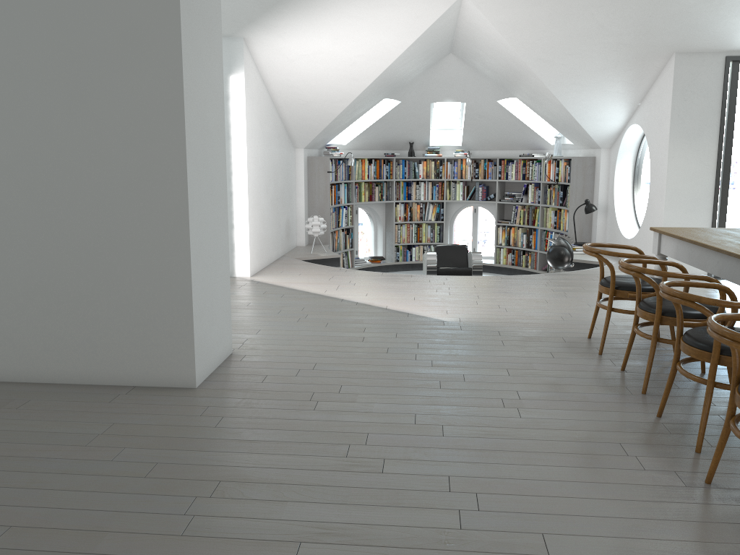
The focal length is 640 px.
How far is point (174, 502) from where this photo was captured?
98.4 inches

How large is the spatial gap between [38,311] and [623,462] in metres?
3.26

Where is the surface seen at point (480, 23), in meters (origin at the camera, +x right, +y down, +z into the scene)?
(1.16, -2.46, 6.70)

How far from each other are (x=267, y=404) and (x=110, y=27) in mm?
2217

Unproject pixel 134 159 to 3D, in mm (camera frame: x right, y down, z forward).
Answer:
(-1311, -551, 3569)

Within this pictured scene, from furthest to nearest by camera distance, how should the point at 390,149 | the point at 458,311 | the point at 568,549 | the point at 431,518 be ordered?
the point at 390,149
the point at 458,311
the point at 431,518
the point at 568,549

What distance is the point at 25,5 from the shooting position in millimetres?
3490

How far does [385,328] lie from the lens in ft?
16.6

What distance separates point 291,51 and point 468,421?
512cm

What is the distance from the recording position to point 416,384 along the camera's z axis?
380 cm

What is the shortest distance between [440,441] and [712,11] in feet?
17.7

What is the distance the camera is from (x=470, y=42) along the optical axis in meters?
7.89

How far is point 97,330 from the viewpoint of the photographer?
3.75 meters

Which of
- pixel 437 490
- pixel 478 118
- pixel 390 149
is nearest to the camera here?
pixel 437 490

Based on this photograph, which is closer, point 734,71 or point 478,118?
point 734,71

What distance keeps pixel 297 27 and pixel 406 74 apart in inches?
97.6

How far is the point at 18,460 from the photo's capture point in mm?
2843

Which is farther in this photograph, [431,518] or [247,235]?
[247,235]

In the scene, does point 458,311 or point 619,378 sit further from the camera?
point 458,311

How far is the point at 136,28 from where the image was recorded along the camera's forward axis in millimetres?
3456

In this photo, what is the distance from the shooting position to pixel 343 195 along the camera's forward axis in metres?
10.6

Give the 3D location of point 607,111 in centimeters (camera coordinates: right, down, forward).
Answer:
(302, -186, 814)

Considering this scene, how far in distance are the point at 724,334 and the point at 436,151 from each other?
30.9ft
